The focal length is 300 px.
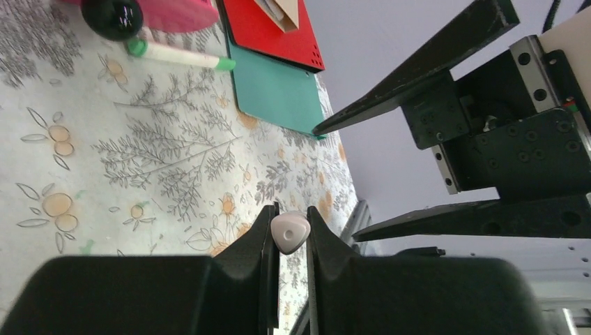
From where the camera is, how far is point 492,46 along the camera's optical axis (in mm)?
592

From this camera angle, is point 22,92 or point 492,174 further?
point 492,174

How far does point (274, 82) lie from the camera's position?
40.0cm

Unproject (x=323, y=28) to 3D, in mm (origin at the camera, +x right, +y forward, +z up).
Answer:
(61, 701, 334)

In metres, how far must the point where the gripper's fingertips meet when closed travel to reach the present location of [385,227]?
0.07

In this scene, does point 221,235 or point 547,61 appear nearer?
point 547,61

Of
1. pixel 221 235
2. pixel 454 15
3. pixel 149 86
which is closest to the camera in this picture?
pixel 149 86

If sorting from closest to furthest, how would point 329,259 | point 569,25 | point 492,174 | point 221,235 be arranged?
point 329,259 < point 569,25 < point 492,174 < point 221,235

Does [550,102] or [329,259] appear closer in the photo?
[329,259]

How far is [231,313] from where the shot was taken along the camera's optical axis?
0.05 metres

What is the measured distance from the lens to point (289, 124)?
16.49 inches

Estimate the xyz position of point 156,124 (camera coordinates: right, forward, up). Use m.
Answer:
(-0.100, 0.212, 0.033)

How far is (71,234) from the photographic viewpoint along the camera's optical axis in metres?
0.15

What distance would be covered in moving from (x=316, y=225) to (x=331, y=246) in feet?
0.07

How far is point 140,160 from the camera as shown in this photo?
0.636ft

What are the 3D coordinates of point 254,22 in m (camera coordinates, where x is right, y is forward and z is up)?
(-0.052, 0.367, 0.182)

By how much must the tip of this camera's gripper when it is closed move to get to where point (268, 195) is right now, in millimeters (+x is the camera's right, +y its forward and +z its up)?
(-29, 184, -8)

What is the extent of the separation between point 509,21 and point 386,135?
59.4 cm

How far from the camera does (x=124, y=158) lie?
18.3cm

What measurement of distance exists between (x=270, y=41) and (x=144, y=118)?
0.23 meters

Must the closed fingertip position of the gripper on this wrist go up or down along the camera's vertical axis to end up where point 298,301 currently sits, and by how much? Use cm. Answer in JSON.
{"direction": "down", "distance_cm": 13.0}

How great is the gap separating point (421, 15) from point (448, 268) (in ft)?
2.40

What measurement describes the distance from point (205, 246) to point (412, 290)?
21.8 centimetres

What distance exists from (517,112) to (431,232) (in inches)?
3.36

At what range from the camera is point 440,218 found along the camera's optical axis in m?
0.17

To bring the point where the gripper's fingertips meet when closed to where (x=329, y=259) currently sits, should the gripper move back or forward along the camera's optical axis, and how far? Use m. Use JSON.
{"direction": "back", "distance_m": 0.071}

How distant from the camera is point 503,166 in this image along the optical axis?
17.1 centimetres
